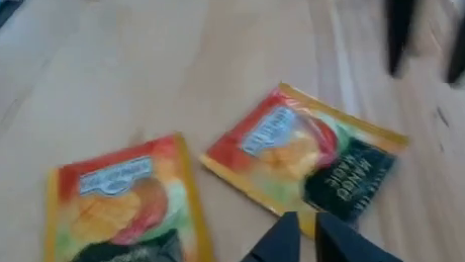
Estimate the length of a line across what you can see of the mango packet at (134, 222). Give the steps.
Physical size ≈ 6.3 cm
Edge pixels: (44, 246), (200, 206)
Apparent size = √((200 − 44)² + (246 − 206)²) = 161 px
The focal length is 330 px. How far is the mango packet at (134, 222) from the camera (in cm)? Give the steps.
Distance from the camera = focal length × physical size / apparent size = 330 × 6.3 / 161 = 12.9 cm
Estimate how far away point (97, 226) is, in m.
0.133
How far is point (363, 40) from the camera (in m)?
0.207
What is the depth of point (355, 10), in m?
0.228
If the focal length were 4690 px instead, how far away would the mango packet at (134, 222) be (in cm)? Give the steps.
Distance from the camera = focal length × physical size / apparent size = 4690 × 6.3 / 161 = 183.5 cm
